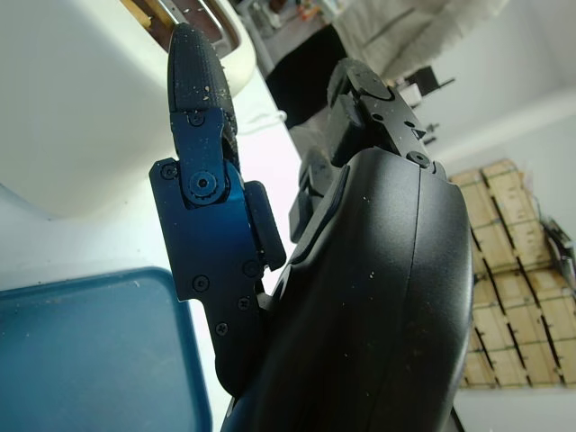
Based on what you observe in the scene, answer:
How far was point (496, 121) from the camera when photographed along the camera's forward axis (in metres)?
2.97

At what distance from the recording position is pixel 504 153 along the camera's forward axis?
288.0 cm

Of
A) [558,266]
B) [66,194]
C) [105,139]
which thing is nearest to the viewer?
[105,139]

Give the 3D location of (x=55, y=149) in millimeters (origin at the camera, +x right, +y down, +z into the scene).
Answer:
(-129, -35, 155)

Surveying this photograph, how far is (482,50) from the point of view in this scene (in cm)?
298.0

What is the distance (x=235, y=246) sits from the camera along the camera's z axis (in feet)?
0.23

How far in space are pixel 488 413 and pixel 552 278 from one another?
5.122 ft

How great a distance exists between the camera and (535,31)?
8.943ft

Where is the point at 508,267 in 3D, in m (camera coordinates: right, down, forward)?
(2.333, 0.574, 2.713)

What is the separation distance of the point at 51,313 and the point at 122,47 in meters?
0.17

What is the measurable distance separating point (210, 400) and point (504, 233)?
3460 millimetres

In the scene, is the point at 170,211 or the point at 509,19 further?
the point at 509,19

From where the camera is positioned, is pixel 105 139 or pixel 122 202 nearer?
pixel 105 139

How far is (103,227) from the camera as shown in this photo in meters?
0.23

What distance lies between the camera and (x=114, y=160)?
16.4 cm

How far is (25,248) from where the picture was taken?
0.18 m

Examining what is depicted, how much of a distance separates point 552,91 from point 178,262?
13.525 ft

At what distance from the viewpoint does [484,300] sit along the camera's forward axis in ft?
9.11

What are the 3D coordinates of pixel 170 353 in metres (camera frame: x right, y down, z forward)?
(-0.088, 0.116, 0.221)

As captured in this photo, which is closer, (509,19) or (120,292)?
(120,292)

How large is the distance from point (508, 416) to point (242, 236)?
13.496 ft

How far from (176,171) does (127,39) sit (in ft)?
0.27

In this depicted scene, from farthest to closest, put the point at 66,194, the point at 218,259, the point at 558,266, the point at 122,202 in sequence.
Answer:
the point at 558,266 → the point at 122,202 → the point at 66,194 → the point at 218,259
